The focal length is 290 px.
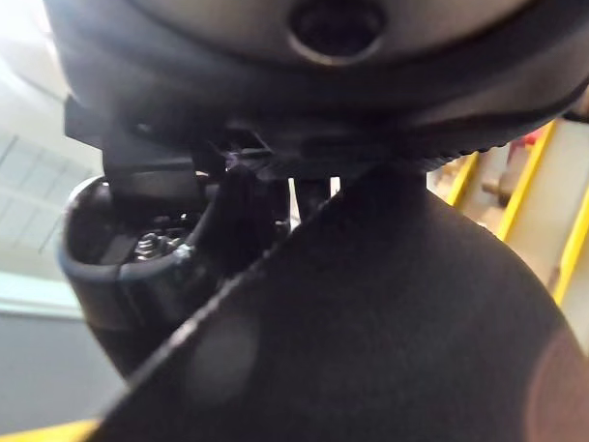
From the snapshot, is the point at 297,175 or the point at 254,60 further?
the point at 297,175

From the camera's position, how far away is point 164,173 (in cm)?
6.5

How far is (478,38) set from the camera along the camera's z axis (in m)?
0.047

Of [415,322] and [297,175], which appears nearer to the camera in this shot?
[415,322]

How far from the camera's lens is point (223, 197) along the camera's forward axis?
0.065m

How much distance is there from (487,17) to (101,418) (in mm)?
84

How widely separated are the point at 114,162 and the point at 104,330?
0.036 metres

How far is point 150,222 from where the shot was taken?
2.77 inches

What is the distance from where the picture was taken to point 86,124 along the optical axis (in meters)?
0.071

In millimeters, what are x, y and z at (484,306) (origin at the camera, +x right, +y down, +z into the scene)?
(39, 18, 59)

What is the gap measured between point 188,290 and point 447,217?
0.063 metres

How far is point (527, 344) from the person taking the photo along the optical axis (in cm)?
5.7

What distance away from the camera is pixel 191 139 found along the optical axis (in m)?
0.065

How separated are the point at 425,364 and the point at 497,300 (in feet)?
0.084

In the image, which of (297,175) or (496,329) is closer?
(496,329)

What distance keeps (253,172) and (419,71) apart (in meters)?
0.043

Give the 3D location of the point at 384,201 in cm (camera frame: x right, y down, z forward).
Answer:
(2.1, -0.4, 6.7)

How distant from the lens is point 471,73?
2.03 inches

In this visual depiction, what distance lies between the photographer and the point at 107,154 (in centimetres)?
6.7

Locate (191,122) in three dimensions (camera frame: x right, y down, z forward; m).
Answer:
(-0.021, -0.020, 0.062)

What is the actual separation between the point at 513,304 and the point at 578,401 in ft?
0.081
